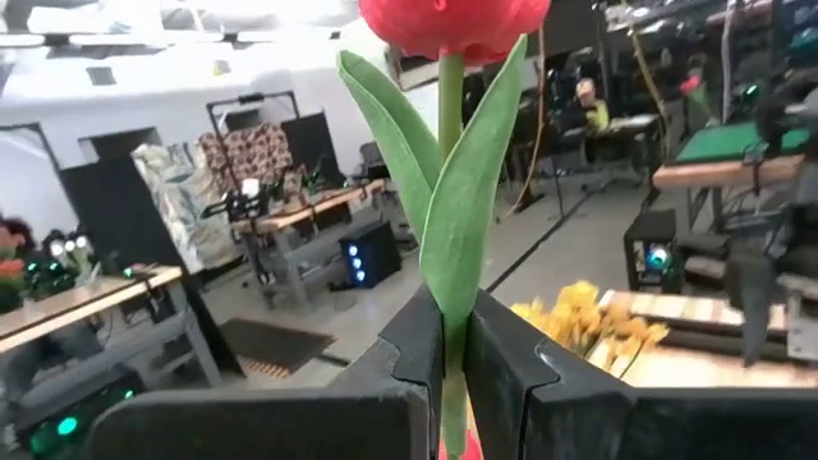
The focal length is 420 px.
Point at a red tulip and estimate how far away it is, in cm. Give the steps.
Location: (432, 27)
Edges: (375, 32), (529, 32)
Size in pixels = 529 - 375 = 154 px
Actual size ≈ 3.4 cm
Depth = focal length · actual size / size in pixels = 420 · 3.4 / 154 = 9.3 cm
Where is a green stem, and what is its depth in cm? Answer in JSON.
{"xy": [450, 88], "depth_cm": 9.1}
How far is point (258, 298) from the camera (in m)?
4.172
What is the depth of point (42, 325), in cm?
191.6
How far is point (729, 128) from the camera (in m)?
2.217
